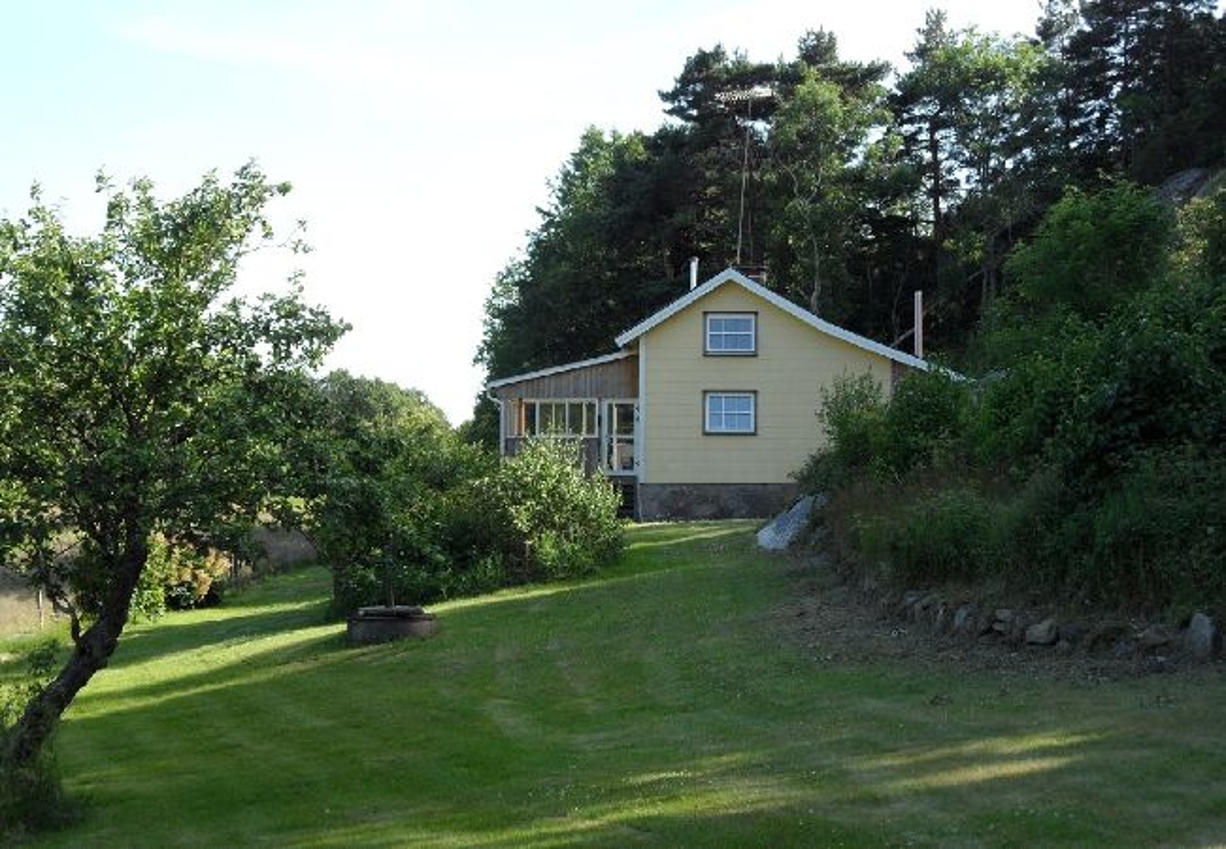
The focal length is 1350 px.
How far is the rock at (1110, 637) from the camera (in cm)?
1118.8
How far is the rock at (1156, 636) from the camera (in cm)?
1074.6
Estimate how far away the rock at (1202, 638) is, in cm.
1035.9
